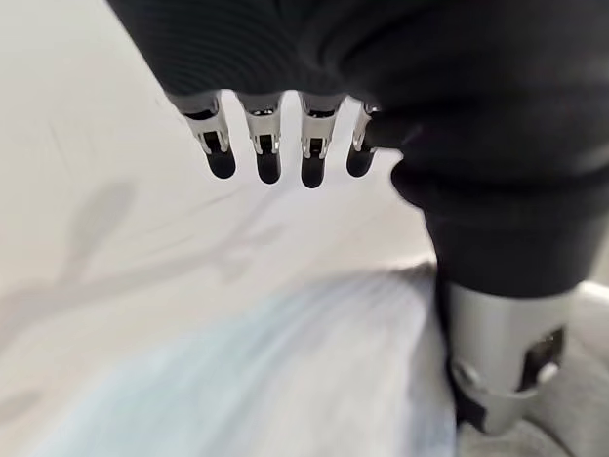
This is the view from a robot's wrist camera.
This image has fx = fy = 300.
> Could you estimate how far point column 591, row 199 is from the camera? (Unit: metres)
Approximately 0.077m.
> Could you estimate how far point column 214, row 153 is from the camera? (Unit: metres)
Approximately 0.184m.
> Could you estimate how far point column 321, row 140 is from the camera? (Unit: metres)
Approximately 0.165m.
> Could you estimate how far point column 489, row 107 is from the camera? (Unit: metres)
Approximately 0.049m.
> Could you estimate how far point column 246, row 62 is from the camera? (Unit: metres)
Approximately 0.083m.
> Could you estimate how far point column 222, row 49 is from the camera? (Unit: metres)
Approximately 0.079m.
